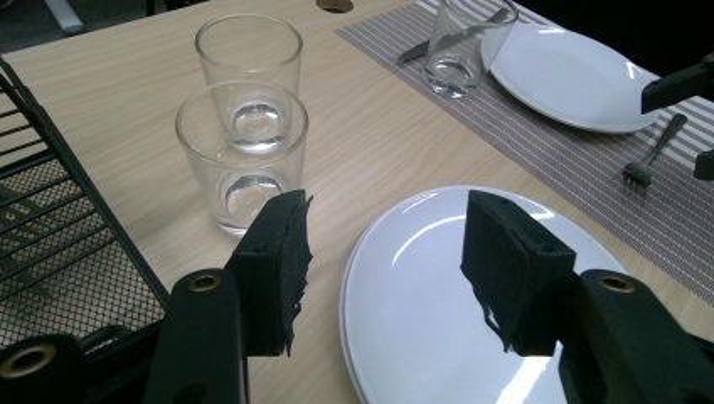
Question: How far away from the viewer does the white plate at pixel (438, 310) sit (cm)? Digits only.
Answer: 24.0

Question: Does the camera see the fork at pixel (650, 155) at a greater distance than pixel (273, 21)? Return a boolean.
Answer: True

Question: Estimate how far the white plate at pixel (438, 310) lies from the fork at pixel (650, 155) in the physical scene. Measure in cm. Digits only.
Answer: 29.9

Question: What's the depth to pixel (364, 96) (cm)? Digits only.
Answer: 37.1

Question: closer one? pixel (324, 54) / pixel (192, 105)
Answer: pixel (192, 105)

